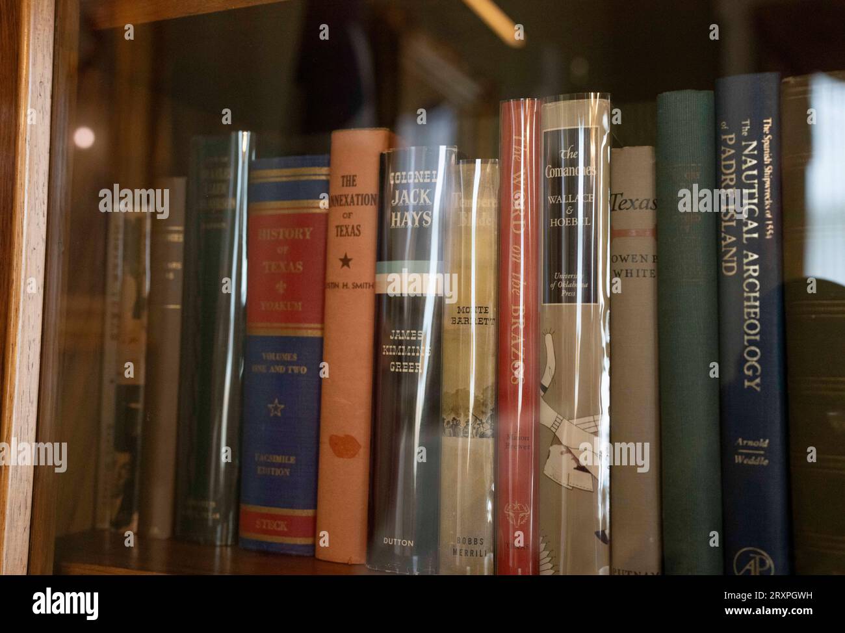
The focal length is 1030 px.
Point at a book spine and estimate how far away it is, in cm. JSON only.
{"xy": [753, 326], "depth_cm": 49.4}
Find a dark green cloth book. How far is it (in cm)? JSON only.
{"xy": [687, 334], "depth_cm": 50.4}
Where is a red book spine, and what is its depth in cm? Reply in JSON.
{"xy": [516, 339], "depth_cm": 51.6}
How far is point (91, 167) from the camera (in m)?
0.606
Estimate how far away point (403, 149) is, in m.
0.542
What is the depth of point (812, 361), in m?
0.486
